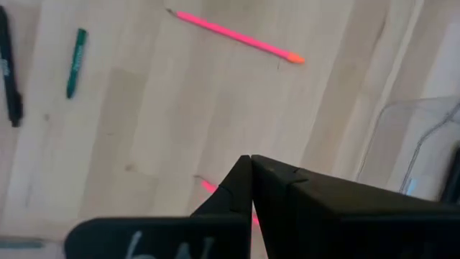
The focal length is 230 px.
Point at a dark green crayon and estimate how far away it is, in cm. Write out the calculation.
Position in the image: (79, 50)
Endpoints: (69, 98), (83, 29)
Apparent size = sqrt((83 - 69)**2 + (98 - 29)**2) = 70 px
Actual size ~ 9.0 cm
Depth = focal length * actual size / apparent size = 230 * 9.0 / 70 = 29.6 cm
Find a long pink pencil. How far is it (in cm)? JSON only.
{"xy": [288, 55], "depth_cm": 31.4}
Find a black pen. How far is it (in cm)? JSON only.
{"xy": [11, 93], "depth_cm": 29.1}
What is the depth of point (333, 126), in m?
0.334
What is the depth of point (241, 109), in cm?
32.1
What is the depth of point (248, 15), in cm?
30.4
